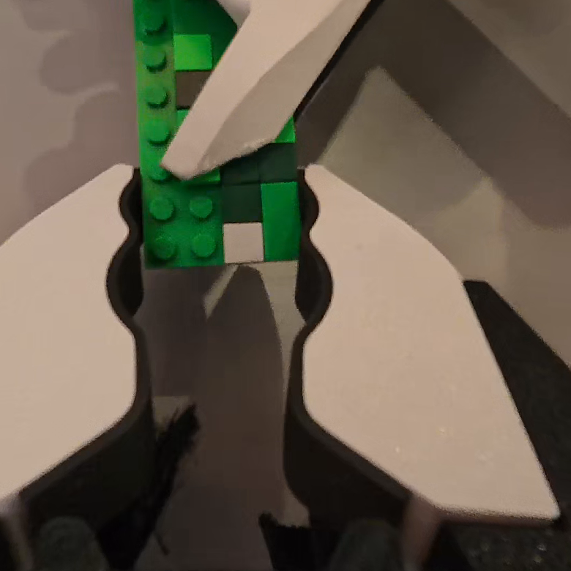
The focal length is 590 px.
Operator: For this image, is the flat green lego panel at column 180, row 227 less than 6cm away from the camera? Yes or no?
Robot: No
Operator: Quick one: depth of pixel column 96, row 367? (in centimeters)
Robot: 7.7cm
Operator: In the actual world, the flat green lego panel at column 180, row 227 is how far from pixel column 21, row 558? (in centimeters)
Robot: 6.6cm
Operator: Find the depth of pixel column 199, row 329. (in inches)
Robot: 6.3in
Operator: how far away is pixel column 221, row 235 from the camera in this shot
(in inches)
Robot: 4.6in
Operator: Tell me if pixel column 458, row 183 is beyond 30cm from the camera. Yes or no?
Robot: No
